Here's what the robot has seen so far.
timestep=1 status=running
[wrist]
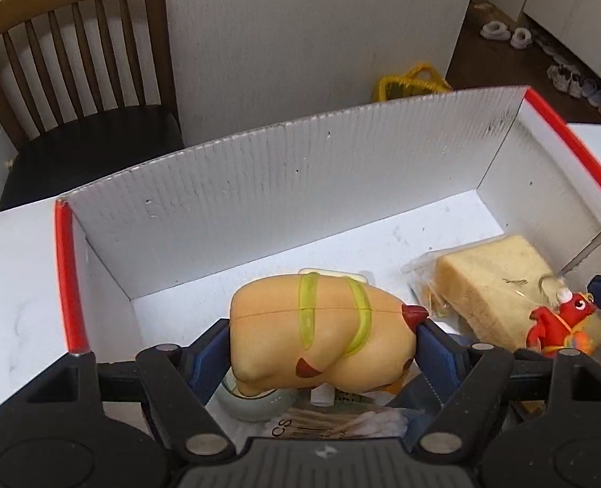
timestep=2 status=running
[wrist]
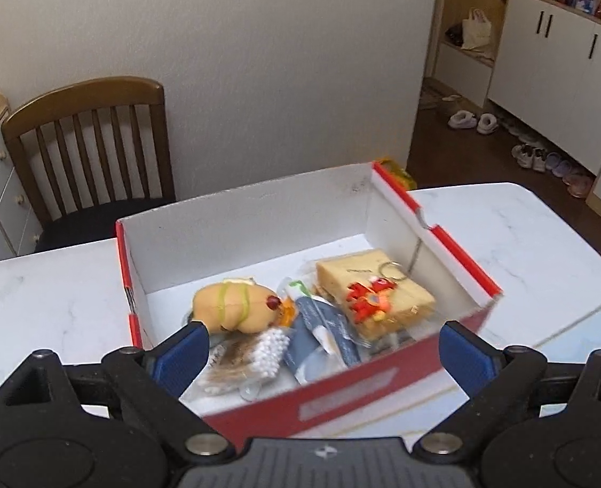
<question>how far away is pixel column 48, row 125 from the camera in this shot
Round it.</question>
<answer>Roughly 87 cm from the viewpoint.</answer>
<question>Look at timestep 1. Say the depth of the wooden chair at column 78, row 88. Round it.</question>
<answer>77 cm from the camera.</answer>
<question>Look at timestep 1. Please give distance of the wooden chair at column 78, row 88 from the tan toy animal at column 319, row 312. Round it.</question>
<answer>They're about 91 cm apart.</answer>
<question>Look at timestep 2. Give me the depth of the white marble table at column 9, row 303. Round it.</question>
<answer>I'd say 40 cm.</answer>
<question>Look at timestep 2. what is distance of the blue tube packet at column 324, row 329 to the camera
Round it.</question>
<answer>It's roughly 31 cm from the lens.</answer>
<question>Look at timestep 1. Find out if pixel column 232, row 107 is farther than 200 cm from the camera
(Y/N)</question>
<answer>N</answer>
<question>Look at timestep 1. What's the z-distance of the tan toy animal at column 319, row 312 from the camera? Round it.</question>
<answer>13 cm.</answer>
